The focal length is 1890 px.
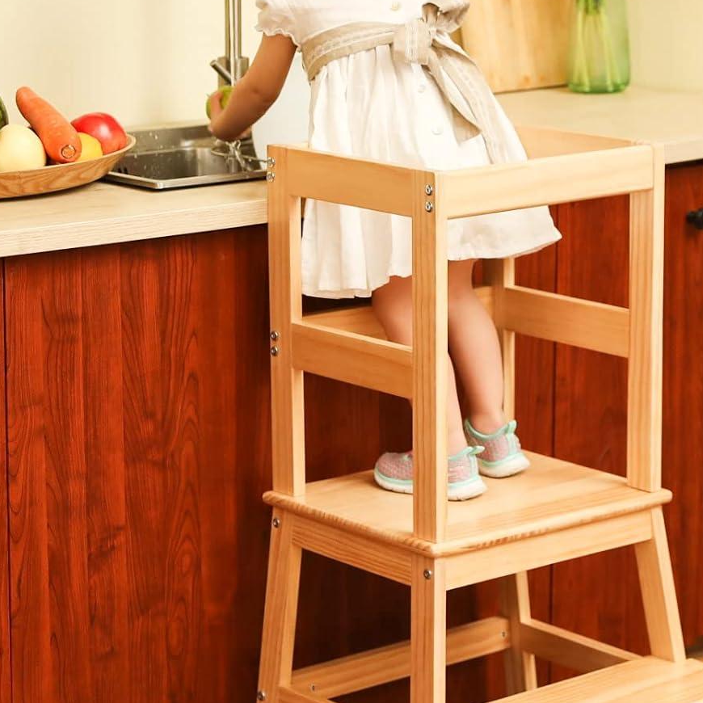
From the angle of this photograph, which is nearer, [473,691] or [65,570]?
[65,570]

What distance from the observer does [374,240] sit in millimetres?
2259

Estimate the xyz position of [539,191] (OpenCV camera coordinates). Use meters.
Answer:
(0.21, -0.18, 2.08)

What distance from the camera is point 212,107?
8.69ft

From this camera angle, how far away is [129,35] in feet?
9.32

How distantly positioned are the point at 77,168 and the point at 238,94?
0.84 feet

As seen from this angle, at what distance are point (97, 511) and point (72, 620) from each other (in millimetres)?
133

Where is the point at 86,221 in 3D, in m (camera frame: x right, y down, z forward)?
(-0.30, -0.15, 2.15)

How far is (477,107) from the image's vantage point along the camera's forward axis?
7.50 feet

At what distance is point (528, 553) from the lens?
7.10ft

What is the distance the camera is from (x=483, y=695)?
2.67 m

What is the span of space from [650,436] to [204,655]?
2.06ft

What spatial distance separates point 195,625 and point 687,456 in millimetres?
871

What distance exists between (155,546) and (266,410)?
22 cm

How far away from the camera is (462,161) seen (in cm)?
228

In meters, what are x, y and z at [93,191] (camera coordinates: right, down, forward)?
(-0.32, -0.20, 2.35)

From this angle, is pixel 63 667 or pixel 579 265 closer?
pixel 63 667

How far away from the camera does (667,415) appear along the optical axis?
9.19 ft

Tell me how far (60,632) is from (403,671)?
1.50ft

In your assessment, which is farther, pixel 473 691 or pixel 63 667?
pixel 473 691

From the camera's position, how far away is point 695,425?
2.84 metres
